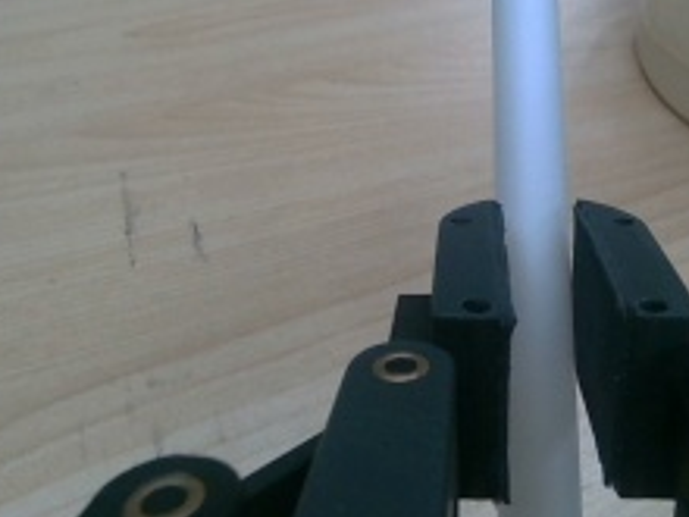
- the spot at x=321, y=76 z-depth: 28.6 cm
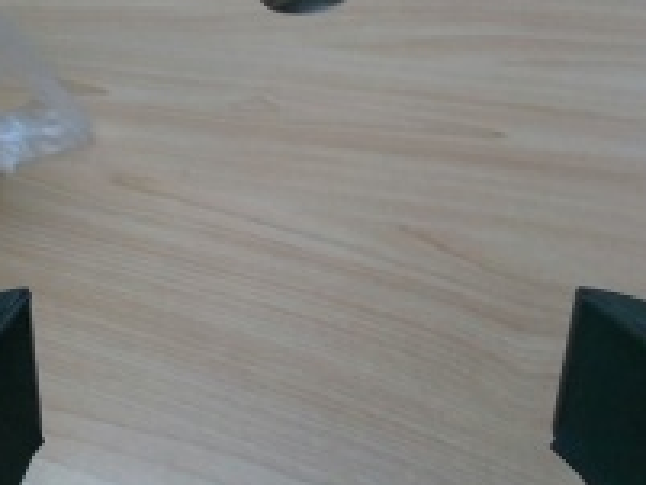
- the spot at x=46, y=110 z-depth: 30.1 cm
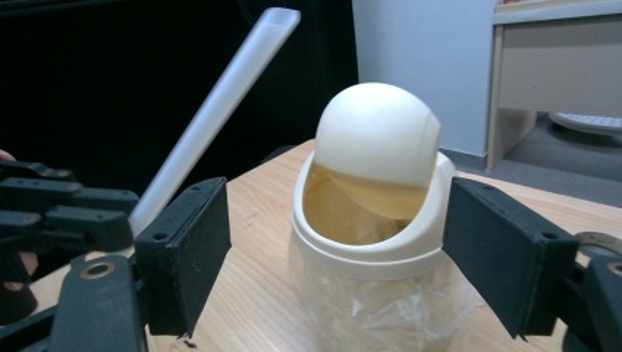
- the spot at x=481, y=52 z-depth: 134.7 cm
